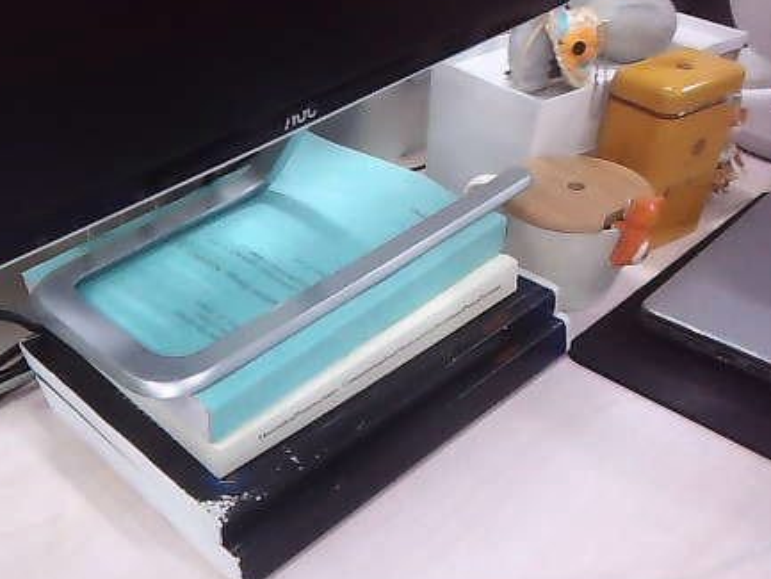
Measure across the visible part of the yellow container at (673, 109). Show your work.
True size ≈ 9.7 cm
Edges: (603, 124), (719, 160)
Size in the image = √((719 − 603)² + (160 − 124)²) = 121 px
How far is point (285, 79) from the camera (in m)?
0.411
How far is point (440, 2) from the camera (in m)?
0.466
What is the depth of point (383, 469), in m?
0.467
